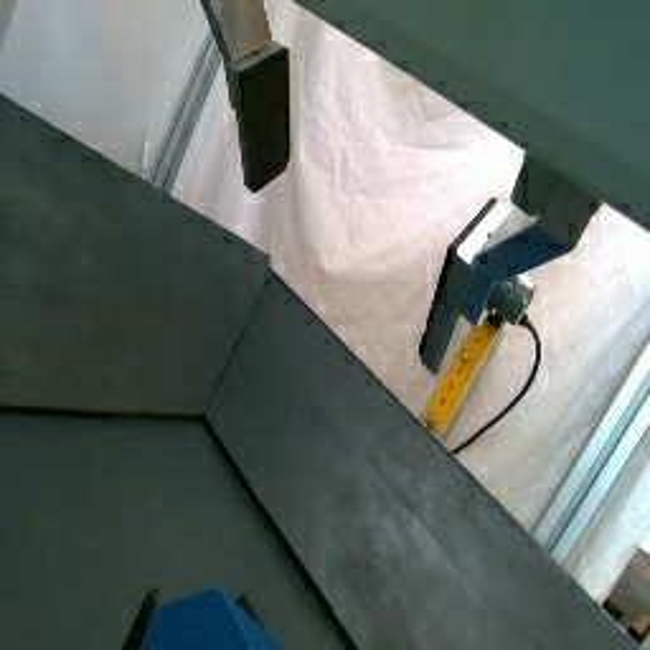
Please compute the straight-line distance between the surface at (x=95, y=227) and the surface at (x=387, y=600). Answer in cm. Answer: Close to 41.1 cm.
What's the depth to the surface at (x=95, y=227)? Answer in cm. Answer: It's about 40.8 cm away.
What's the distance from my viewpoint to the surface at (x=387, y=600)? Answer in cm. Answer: About 39.4 cm.
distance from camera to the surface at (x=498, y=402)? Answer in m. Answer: That's 0.550 m.
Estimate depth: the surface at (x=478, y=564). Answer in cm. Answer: Approximately 41.4 cm.
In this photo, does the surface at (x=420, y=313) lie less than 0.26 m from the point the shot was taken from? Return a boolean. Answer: False
